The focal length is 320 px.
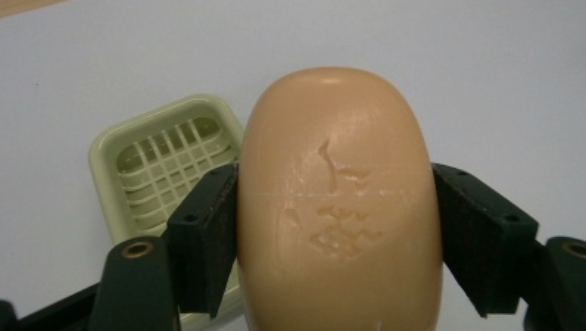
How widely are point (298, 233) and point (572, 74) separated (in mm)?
313

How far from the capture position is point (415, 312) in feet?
0.236

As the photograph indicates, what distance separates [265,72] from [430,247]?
0.207 meters

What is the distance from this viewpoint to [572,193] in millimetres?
209

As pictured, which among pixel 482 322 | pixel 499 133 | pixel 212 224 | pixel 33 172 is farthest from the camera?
pixel 499 133

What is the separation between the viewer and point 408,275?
0.072 meters

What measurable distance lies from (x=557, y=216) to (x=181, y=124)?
0.248m

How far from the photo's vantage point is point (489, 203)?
0.071 m

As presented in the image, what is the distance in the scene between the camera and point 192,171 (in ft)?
0.632

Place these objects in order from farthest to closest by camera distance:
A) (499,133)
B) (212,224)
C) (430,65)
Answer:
(430,65)
(499,133)
(212,224)

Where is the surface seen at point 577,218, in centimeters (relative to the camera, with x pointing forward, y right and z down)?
(20.0, 18.4, 3.4)

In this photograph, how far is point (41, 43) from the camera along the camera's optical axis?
10.31 inches

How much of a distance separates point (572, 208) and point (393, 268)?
0.684ft

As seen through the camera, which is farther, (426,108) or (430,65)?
(430,65)

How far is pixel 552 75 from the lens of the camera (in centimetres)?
26.0

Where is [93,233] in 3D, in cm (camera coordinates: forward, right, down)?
(19.0, -11.9, 4.0)

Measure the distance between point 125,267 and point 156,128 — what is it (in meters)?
0.151

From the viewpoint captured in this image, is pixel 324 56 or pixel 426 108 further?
pixel 324 56

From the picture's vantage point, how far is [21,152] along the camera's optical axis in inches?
8.45

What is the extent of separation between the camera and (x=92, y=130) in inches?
8.83

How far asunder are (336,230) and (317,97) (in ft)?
0.115

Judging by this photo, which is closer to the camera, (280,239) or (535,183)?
(280,239)

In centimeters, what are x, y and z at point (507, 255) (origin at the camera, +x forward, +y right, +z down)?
(6.4, 4.4, 1.9)
